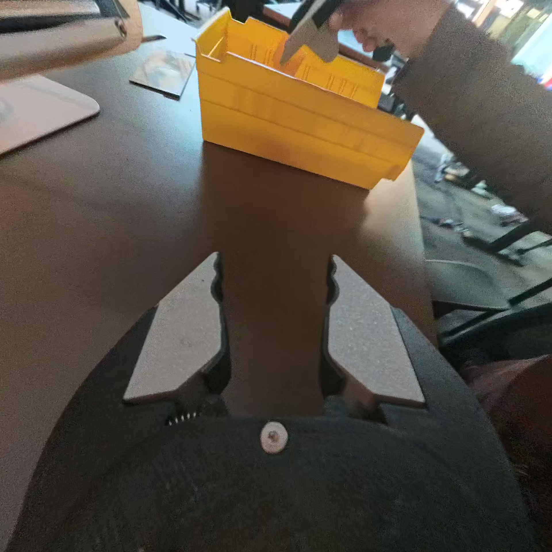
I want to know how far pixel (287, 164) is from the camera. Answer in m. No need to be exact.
0.34 m
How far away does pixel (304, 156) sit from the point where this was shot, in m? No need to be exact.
0.33 m
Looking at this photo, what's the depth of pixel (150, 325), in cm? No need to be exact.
8 cm
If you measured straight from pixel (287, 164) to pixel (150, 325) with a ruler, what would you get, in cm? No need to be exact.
32 cm
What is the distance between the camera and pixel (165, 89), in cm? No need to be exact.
36 cm
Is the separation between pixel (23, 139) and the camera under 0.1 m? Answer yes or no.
no
